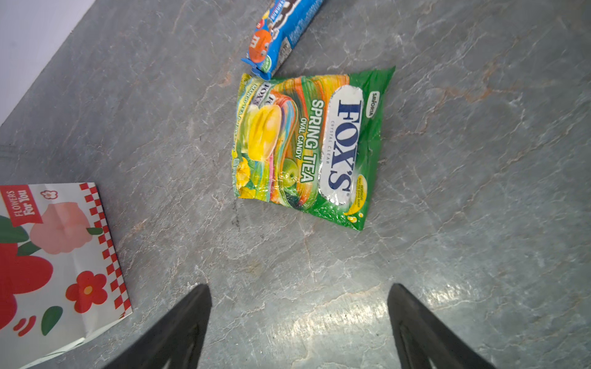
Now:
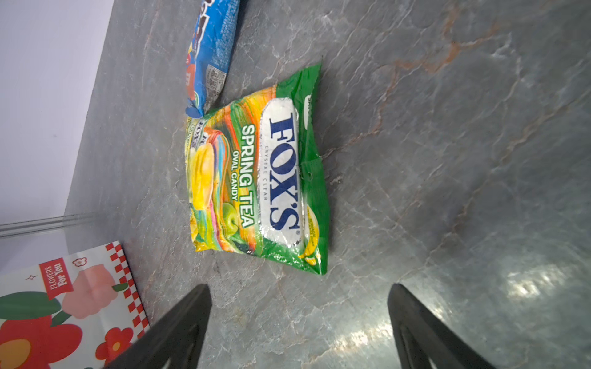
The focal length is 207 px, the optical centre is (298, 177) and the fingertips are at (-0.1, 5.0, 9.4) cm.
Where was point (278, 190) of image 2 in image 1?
[339, 157]
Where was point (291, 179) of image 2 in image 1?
[351, 151]
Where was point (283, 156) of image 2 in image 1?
[346, 133]
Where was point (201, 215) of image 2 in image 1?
[257, 165]
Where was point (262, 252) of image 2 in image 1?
[309, 206]
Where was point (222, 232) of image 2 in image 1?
[278, 183]
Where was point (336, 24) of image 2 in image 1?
[406, 45]
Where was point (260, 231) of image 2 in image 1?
[317, 187]
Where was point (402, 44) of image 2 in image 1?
[453, 76]
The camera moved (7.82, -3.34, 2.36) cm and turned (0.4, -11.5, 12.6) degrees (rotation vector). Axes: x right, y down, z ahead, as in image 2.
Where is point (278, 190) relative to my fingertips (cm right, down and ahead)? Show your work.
In image 1: (339, 157)
Lens distortion: small
Corrected for the turn = (339, 157) rotated by (-0.4, 11.5, -12.6) degrees = (378, 144)
Parallax in x = 378 − 278 = 100 px
Pixels from centre = 378 − 298 = 80 px
Depth = (focal length × move right − pixels from centre × move ahead) / parallax = (207 × 7.82 − 80 × 2.36) / 100 = (1618.74 − 188.8) / 100 = 1429.94 / 100 = 14.3 cm
Right of the camera = (x − centre x) × depth / focal length = (278 − 298) × 14.3 / 207 = -1.4 cm
Down from the camera = (y − centre y) × depth / focal length = (190 − 177) × 14.3 / 207 = 0.9 cm
Offset = (right, down, depth) − fingertips = (-1.4, 0.9, 14.3) − (-0.1, 5.0, 9.4) = (-1.3, -4.1, 4.9) cm
Between the fingers? no
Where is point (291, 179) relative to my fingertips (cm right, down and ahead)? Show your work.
In image 1: (351, 151)
Lens distortion: small
Corrected for the turn = (351, 151) rotated by (-0.4, 11.5, -12.6) degrees = (390, 134)
Parallax in x = 390 − 291 = 99 px
Pixels from centre = 390 − 298 = 92 px
Depth = (focal length × move right − pixels from centre × move ahead) / parallax = (207 × 7.82 − 92 × 2.36) / 99 = (1618.74 − 217.12) / 99 = 1401.62 / 99 = 14.2 cm
Right of the camera = (x − centre x) × depth / focal length = (291 − 298) × 14.2 / 207 = -0.5 cm
Down from the camera = (y − centre y) × depth / focal length = (179 − 177) × 14.2 / 207 = 0.1 cm
Offset = (right, down, depth) − fingertips = (-0.5, 0.1, 14.2) − (-0.1, 5.0, 9.4) = (-0.4, -4.9, 4.8) cm
Between the fingers? no
